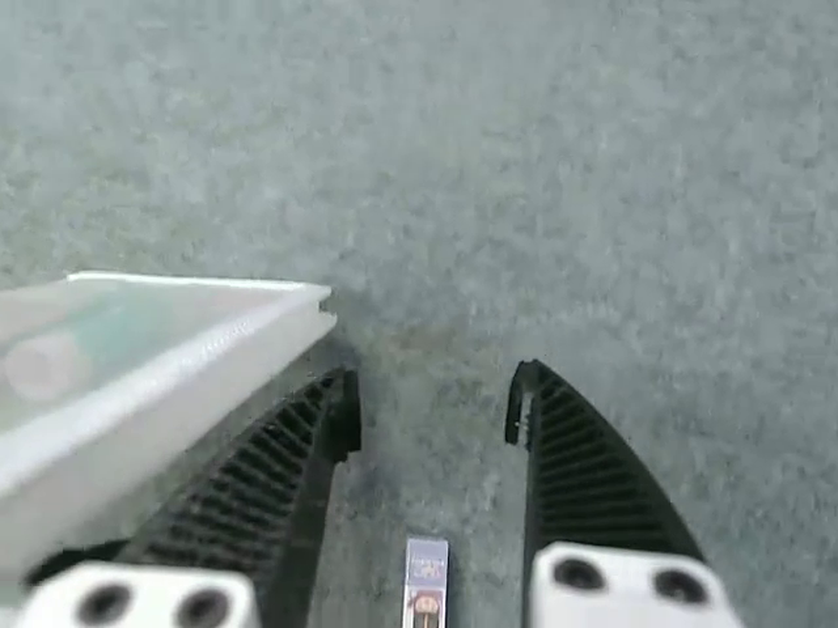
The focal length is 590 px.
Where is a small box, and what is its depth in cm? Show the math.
Position in the image: (426, 565)
Edges: (405, 582), (446, 583)
Apparent size = √((446 − 405)² + (583 − 582)²) = 41 px
Physical size ≈ 1.5 cm
Depth = focal length × physical size ÷ apparent size = 590 × 1.5 ÷ 41 = 21.6 cm
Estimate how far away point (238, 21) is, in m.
0.312
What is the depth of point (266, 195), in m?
0.282
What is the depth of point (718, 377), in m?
0.260
